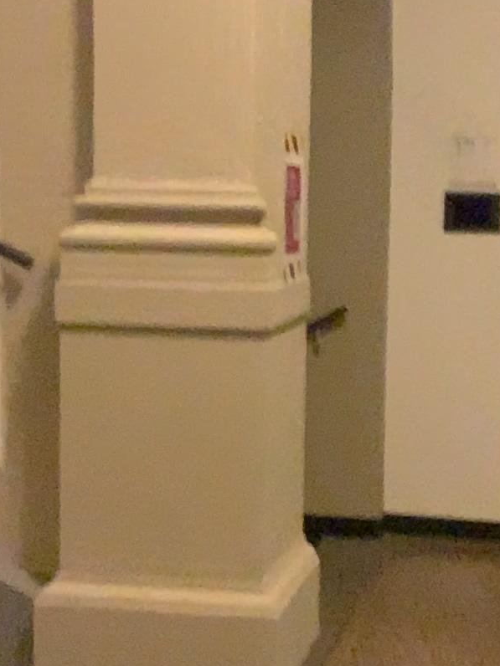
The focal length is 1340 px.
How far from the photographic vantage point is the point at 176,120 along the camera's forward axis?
3246 millimetres

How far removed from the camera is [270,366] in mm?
3196

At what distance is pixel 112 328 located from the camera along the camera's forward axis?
3274 mm

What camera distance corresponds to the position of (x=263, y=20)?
126 inches

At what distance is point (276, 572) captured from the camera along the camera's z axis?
3.25 m

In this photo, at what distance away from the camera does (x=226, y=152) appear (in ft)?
10.5

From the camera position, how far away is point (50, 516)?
3501mm

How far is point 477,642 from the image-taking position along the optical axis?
4.30 m
